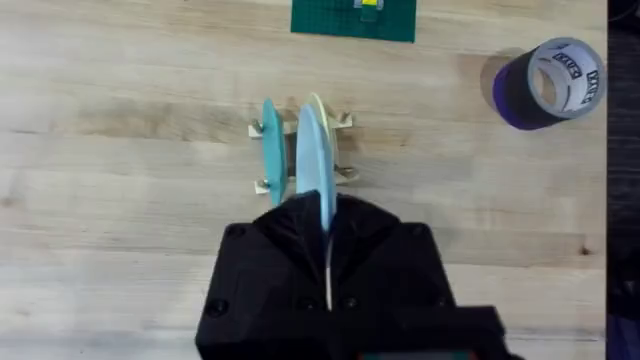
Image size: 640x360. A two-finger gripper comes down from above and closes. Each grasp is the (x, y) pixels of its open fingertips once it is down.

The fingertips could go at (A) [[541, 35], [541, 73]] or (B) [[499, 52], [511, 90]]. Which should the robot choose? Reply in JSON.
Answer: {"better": "A", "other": "finger_hits_object"}

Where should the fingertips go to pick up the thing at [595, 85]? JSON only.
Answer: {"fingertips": [[548, 139], [552, 99]]}

